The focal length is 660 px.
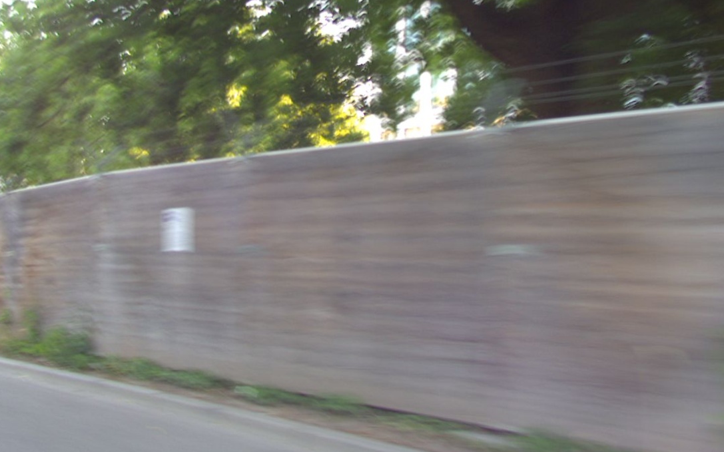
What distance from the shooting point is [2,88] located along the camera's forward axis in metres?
8.53

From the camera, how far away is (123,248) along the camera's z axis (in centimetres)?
702

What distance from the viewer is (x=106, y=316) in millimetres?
7164

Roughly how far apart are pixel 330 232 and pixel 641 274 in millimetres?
2305

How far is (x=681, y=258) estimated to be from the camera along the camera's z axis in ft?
13.6

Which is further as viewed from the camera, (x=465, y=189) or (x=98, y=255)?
(x=98, y=255)

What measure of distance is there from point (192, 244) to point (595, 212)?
369 centimetres

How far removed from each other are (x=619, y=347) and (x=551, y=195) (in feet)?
3.30

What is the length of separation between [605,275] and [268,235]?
9.06 feet

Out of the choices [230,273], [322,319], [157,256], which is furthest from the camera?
[157,256]

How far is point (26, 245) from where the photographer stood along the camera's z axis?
8.41 meters

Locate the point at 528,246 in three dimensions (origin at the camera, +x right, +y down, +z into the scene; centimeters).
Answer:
(110, 13, 463)

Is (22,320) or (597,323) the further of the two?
(22,320)

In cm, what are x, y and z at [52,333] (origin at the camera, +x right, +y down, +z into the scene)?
(-389, 131, 793)

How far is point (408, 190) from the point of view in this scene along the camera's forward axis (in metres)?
5.14

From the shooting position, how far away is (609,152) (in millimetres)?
4340

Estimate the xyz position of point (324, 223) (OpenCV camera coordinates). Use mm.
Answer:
(-324, -24, 5547)

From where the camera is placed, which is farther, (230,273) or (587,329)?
(230,273)

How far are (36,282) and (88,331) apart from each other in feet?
4.60

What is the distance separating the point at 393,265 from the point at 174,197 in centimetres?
259

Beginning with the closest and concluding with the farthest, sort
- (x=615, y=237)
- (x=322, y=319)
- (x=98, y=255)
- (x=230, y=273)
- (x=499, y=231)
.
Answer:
(x=615, y=237)
(x=499, y=231)
(x=322, y=319)
(x=230, y=273)
(x=98, y=255)

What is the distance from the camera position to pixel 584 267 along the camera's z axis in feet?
14.5

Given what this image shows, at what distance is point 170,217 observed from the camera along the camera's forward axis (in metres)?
6.58
